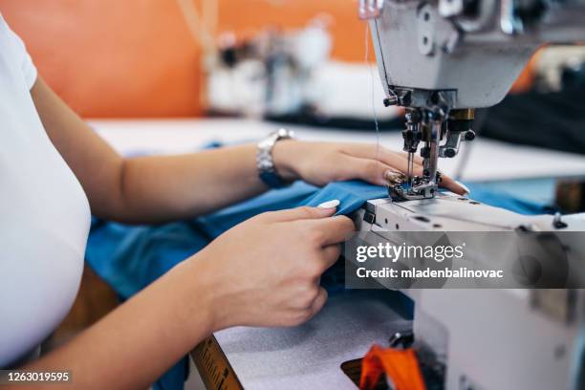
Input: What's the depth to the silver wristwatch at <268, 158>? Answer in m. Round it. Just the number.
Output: 0.76
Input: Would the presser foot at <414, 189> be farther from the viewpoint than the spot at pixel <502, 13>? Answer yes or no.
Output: Yes.
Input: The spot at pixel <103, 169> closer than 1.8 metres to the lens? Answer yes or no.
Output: Yes.
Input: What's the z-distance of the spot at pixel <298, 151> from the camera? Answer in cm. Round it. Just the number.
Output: 74
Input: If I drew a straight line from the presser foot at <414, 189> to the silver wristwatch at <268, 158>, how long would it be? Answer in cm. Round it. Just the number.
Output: 19
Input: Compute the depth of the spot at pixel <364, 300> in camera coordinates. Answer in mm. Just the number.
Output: 650
